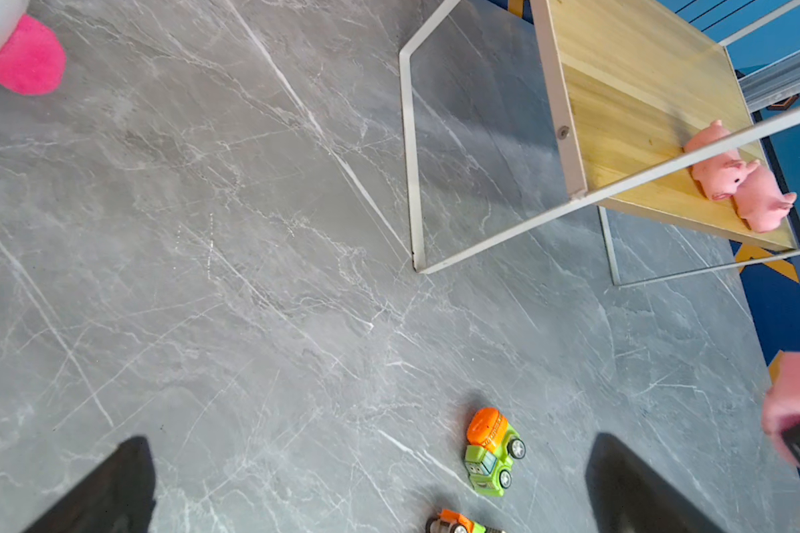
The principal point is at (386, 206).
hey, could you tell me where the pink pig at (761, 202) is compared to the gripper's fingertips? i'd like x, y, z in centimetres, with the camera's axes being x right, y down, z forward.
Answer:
[28.0, -5.2, 23.0]
